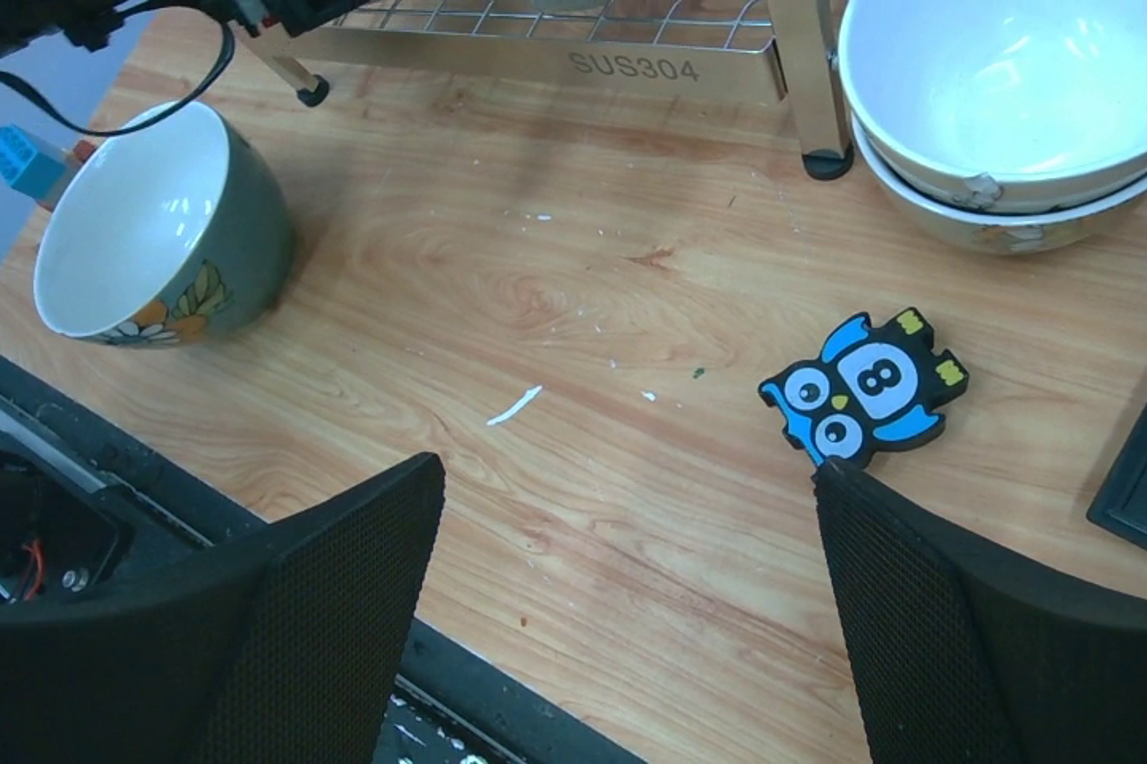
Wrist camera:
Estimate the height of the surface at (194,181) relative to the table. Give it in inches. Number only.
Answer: 1.4
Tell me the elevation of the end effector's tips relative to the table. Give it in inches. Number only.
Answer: 5.7
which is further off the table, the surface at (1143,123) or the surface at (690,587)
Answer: surface at (1143,123)
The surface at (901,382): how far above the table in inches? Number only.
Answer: 0.7
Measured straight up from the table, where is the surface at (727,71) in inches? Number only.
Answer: 2.7
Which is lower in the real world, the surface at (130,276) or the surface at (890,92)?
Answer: surface at (130,276)
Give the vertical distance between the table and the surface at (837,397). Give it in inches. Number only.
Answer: 0.7
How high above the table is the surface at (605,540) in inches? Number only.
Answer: 0.0
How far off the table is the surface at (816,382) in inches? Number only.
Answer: 0.7
